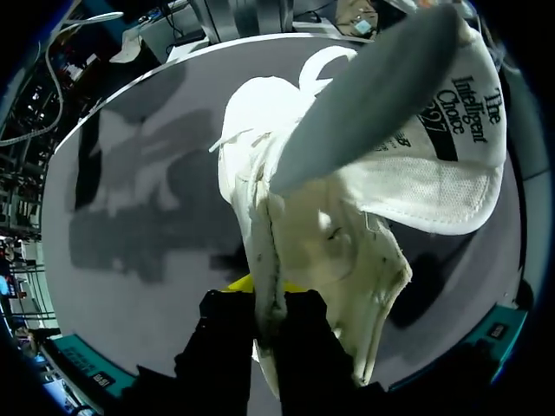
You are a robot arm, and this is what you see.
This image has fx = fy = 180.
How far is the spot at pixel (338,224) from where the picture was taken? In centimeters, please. 15 cm.
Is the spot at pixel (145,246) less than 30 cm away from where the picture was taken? Yep.
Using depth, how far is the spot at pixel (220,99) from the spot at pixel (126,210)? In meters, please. 0.20 m.
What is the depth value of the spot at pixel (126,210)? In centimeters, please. 20 cm.
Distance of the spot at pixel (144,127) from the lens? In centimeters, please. 22 cm.
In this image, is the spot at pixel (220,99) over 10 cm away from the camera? Yep.
